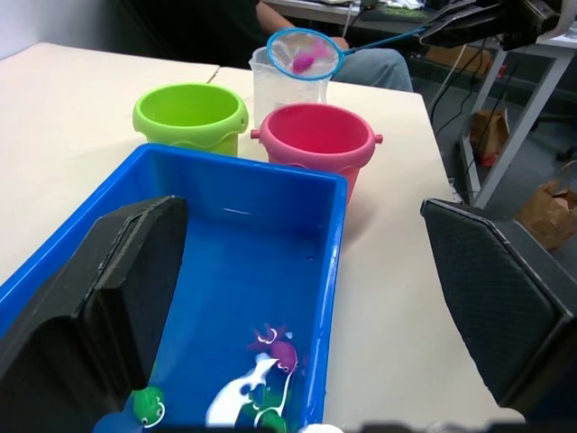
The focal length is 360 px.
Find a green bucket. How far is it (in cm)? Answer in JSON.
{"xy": [193, 116], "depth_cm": 42.8}
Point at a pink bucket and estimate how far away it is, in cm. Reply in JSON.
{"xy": [323, 137], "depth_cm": 40.7}
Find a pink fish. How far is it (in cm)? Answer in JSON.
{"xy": [281, 351], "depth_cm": 25.3}
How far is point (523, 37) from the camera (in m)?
0.287
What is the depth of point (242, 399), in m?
0.228
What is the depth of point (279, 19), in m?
0.984
